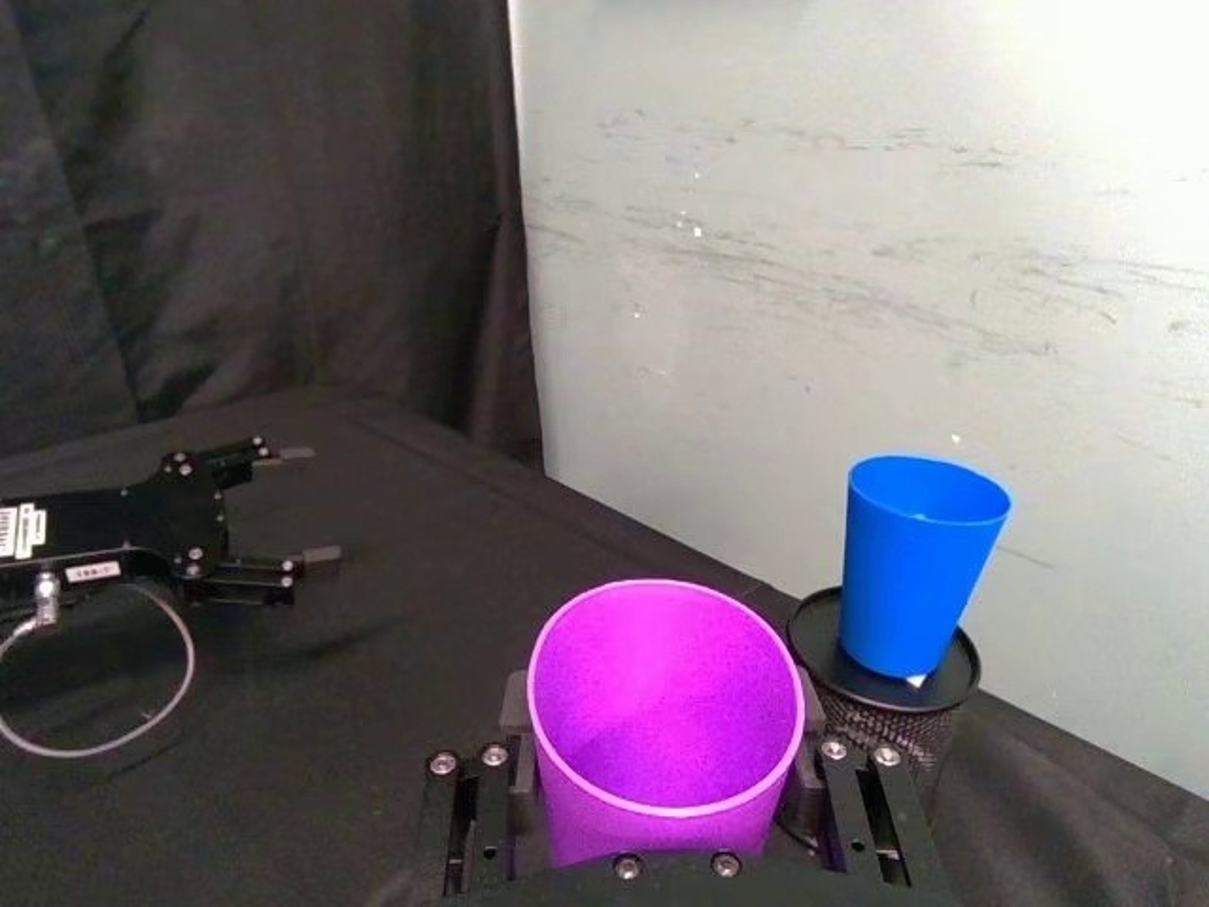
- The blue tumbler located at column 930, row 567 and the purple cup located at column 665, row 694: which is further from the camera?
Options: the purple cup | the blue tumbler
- the blue tumbler
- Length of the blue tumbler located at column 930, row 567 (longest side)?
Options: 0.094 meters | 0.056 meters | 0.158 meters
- 0.094 meters
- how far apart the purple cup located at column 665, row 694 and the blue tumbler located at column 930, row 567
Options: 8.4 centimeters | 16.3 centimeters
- 16.3 centimeters
